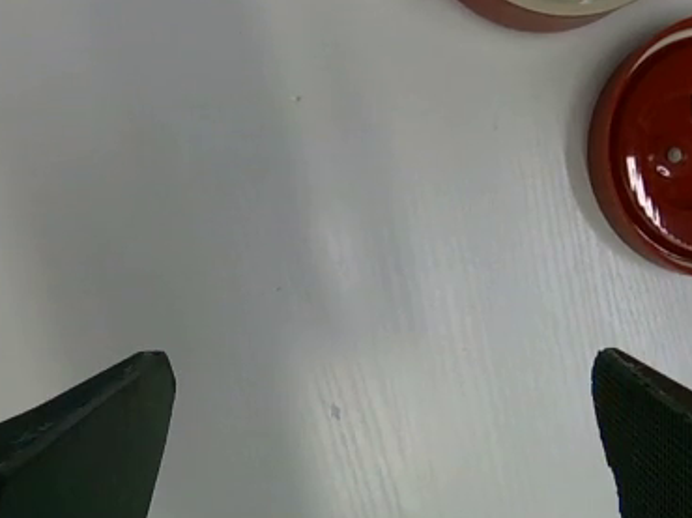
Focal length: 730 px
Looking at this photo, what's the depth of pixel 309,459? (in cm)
31.5
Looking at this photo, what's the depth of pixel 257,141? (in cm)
30.9
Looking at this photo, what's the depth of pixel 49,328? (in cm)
30.3
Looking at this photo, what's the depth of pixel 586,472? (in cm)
32.8
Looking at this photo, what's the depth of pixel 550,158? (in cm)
32.1
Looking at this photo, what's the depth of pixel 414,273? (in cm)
31.7
